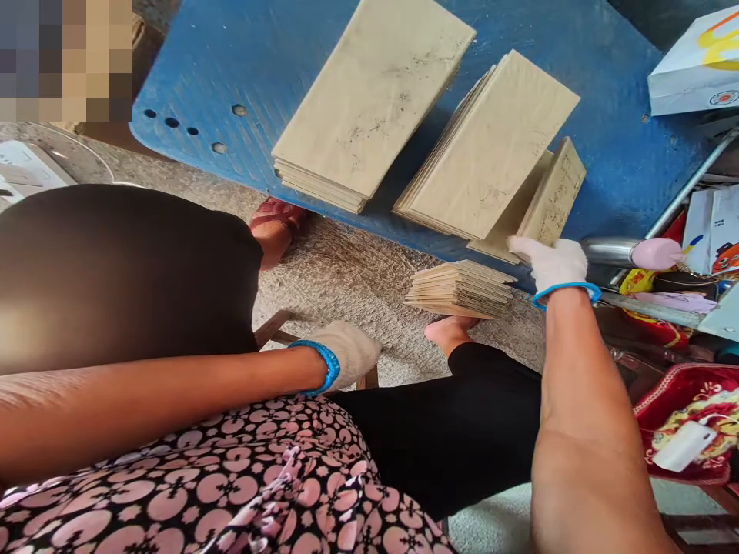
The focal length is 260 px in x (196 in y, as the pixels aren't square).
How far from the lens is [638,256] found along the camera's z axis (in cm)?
35.0

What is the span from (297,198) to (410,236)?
0.624 ft

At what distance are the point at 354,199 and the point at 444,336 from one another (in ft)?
1.446

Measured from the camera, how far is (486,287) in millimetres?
423

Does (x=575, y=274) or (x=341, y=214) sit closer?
(x=575, y=274)

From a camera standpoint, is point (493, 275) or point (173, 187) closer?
point (493, 275)

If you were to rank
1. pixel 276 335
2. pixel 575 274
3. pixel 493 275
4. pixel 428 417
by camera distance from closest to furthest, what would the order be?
pixel 575 274
pixel 428 417
pixel 493 275
pixel 276 335

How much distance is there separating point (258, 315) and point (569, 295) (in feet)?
2.072

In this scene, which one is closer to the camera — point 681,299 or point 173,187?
point 173,187

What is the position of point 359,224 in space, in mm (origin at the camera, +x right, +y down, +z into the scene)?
(-14, -112, 420)

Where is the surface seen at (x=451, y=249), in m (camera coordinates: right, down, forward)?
(0.145, -0.065, 0.439)

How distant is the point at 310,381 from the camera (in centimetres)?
24.4

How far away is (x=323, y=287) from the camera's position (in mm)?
646

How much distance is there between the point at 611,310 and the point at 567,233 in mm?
595

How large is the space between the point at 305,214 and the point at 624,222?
655 mm

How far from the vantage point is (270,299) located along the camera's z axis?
64.8 centimetres

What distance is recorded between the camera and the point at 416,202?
294 millimetres

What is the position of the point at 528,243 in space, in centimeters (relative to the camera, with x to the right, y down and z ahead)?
(20.7, -5.7, 31.0)

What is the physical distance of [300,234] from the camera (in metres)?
0.591

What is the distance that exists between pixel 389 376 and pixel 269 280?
1.556 feet

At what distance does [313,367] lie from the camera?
0.805ft

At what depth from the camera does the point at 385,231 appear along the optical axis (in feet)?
1.385

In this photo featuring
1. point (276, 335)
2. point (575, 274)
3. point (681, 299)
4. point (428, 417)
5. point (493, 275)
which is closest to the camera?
point (575, 274)
